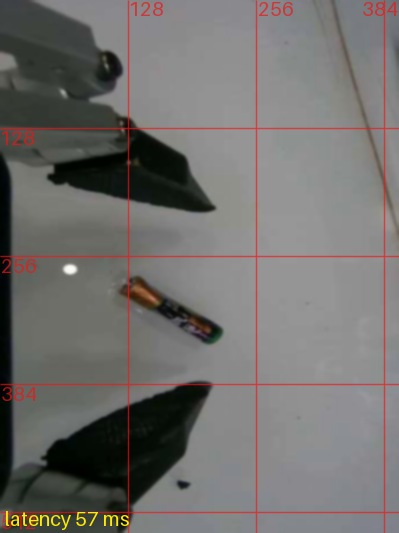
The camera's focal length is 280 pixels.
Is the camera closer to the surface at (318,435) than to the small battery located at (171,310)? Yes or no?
no
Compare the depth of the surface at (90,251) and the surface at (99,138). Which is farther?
surface at (90,251)
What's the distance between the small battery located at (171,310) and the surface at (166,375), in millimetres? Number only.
30
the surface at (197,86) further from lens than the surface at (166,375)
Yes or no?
yes
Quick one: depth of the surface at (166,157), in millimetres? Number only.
96
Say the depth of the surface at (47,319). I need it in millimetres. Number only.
108
